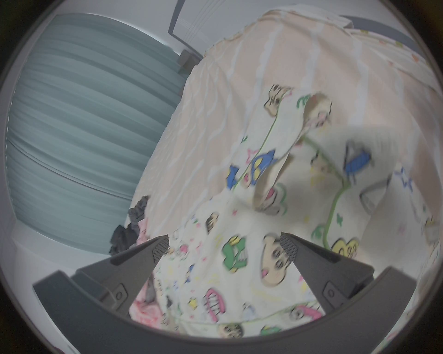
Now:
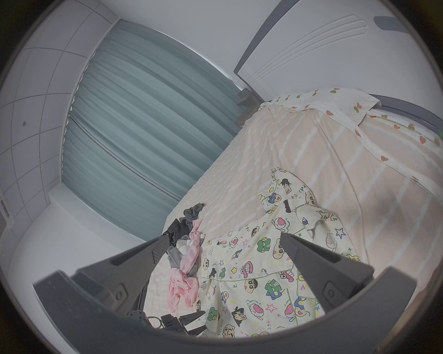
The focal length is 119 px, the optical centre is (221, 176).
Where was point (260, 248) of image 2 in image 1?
[230, 260]
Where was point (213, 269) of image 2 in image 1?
[167, 296]
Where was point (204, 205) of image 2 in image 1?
[148, 197]
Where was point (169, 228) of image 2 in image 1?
[111, 241]
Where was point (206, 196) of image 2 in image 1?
[150, 185]
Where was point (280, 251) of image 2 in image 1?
[278, 264]
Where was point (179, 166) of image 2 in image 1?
[121, 159]
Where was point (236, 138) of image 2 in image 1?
[177, 106]
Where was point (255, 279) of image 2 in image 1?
[237, 324]
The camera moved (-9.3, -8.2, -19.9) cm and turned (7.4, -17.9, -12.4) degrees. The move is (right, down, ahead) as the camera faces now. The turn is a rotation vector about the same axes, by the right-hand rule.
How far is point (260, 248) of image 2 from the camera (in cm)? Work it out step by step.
Match in image 1: (230, 260)
Lens distortion: too large to triangulate
Depth ≈ 31.1 cm
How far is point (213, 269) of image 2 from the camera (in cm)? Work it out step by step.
Match in image 1: (167, 296)
Lens distortion: too large to triangulate
Depth ≈ 38.3 cm
